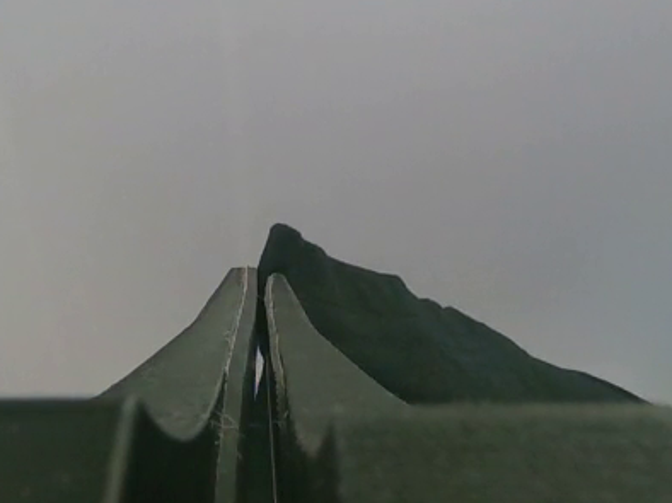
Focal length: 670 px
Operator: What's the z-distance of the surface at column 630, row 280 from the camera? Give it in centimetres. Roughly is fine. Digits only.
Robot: 77
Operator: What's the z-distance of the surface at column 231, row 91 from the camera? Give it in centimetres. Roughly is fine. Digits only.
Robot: 53
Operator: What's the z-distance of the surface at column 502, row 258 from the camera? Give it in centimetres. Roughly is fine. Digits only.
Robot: 71
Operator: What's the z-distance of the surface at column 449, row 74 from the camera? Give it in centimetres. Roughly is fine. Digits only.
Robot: 58
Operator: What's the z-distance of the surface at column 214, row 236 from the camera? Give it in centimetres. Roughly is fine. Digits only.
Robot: 61
